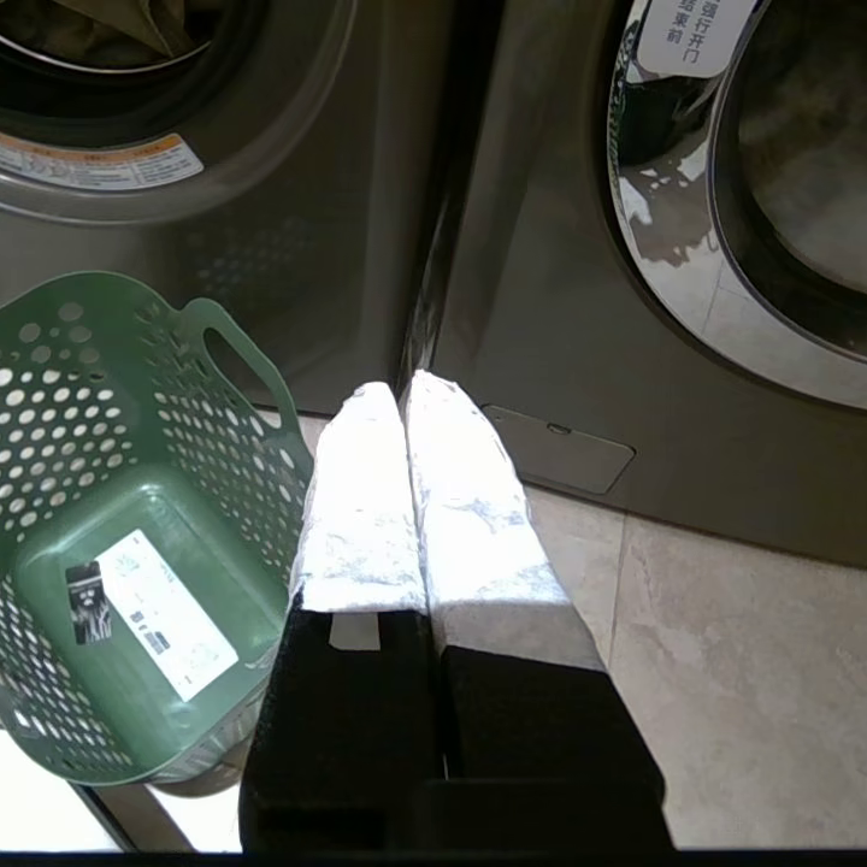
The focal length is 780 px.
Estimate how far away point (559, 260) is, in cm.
62.4
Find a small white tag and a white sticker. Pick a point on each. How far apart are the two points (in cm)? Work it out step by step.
Small white tag: pixel (701, 49), depth ~ 44.3 cm
White sticker: pixel (139, 166), depth ~ 71.0 cm
Gap in the image plane ~ 39.4 cm
Depth gap = 71.0 - 44.3 = 26.7 cm
Distance = sqrt(gap in the image plane**2 + depth gap**2) = sqrt(39.4**2 + 26.7**2) = 47.6 cm
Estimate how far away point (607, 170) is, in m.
0.54
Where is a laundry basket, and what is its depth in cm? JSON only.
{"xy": [80, 483], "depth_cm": 87.2}
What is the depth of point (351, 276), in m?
0.75
